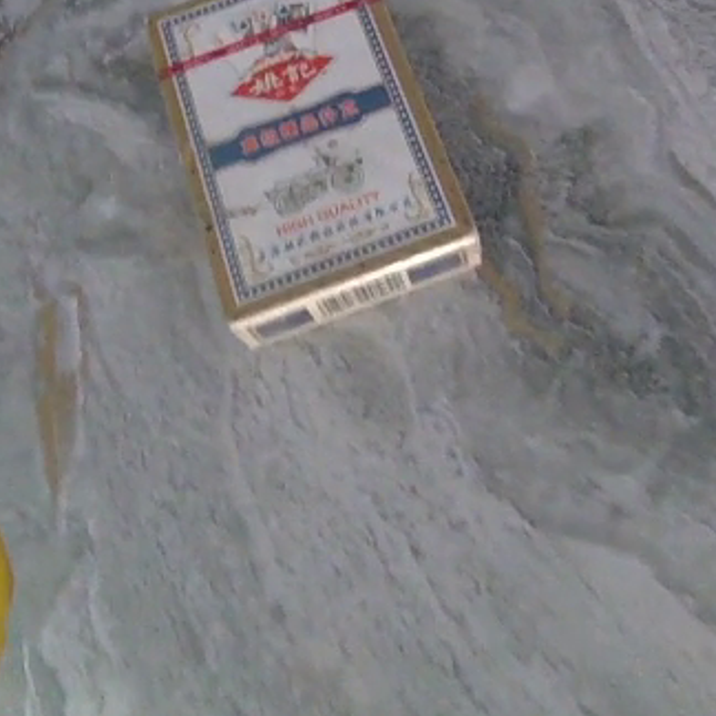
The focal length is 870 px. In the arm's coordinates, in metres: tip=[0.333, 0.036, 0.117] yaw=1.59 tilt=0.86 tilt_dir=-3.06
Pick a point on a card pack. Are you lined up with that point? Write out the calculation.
Card pack: pixel (312, 140)
Where the gripper would land if it went straight down: (472, 589)
Offset right in the image ≈ -0.036 m
Offset up in the image ≈ 0.100 m
Image right, in the arm's axes = (cos(yaw), sin(yaw)) = (cos(1.59), sin(1.59)) = (-0.019, 1.000)
Image up, in the arm's axes = (-sin(yaw), cos(yaw)) = (-1.000, -0.019)
Move = offset right × image right + offset up × image up = -0.036 × (-0.019, 1.000) + 0.100 × (-1.000, -0.019) = (-0.099, -0.038) m
New position = tip + move = (0.333, 0.036) + (-0.099, -0.038) = (0.234, -0.002) m
Distance to move = √((-0.099)² + (-0.038)²) = 0.106 m
Lined up (within 0.02 m)? 0.106 ≥ 0.02, so no
